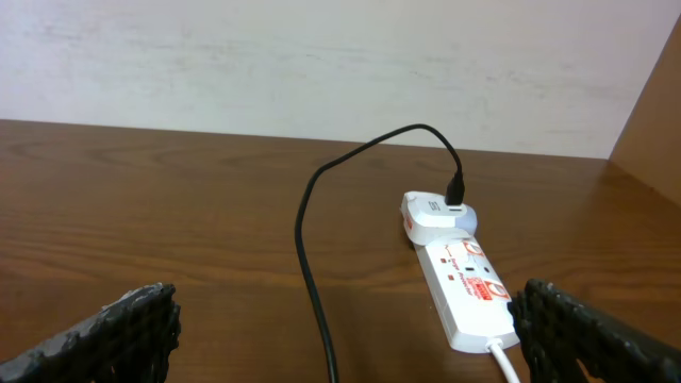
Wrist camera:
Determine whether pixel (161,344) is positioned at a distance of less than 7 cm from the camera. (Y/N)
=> N.
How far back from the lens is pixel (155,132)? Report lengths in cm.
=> About 62.8 cm.
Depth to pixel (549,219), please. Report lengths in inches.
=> About 17.8 in.
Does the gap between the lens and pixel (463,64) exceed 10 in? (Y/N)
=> Y.
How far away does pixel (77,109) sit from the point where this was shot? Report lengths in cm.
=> About 57.5 cm.
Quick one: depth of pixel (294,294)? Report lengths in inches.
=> About 12.5 in.
